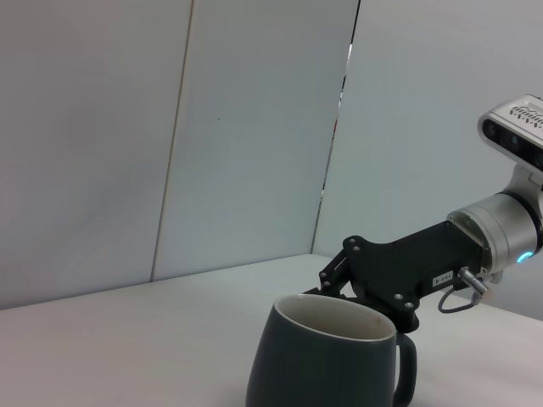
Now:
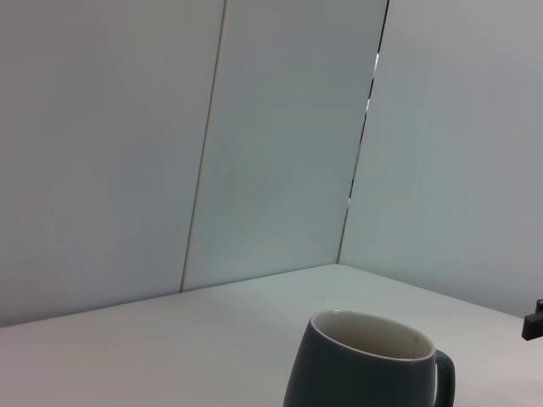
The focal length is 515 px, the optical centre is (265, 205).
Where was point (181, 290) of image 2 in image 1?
[152, 279]
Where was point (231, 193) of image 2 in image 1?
[203, 183]
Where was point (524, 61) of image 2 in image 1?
[492, 56]
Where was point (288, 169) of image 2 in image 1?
[261, 160]
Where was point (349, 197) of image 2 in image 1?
[322, 188]
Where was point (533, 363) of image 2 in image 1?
[495, 348]
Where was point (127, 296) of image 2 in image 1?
[97, 284]
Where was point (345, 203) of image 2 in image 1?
[319, 195]
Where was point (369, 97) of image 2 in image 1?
[342, 90]
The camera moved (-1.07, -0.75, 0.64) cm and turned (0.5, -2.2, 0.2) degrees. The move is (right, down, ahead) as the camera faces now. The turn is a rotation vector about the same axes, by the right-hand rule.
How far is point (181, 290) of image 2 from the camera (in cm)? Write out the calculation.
In image 1: (152, 279)
Lens distortion: small
Corrected for the turn = (152, 279) rotated by (-0.5, 2.2, -0.2) degrees = (173, 283)
Parallax in x = 173 − 181 = -8 px, too small to triangulate
Estimated depth ≈ 64.2 cm
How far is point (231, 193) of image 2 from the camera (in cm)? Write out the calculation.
In image 1: (203, 183)
Lens distortion: small
Corrected for the turn = (203, 183) rotated by (-0.5, 2.2, -0.2) degrees = (223, 188)
Parallax in x = 223 − 231 = -8 px, too small to triangulate
Estimated depth ≈ 67.3 cm
